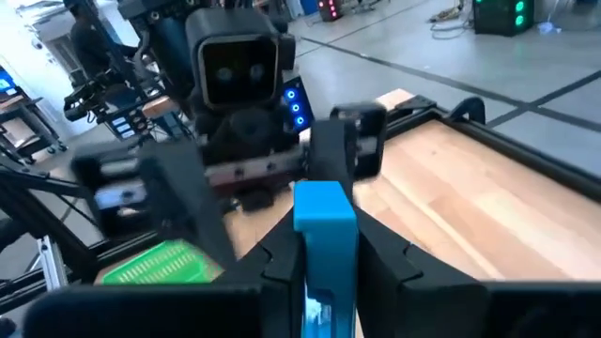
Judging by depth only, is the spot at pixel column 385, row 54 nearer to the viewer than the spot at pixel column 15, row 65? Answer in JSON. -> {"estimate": true}
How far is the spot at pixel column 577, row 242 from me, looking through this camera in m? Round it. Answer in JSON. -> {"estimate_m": 0.3}
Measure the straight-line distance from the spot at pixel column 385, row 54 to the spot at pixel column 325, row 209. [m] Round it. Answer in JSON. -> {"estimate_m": 3.8}
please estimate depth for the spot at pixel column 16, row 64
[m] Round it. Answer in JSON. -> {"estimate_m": 4.3}
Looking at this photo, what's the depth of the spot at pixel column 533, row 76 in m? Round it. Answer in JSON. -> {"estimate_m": 2.1}
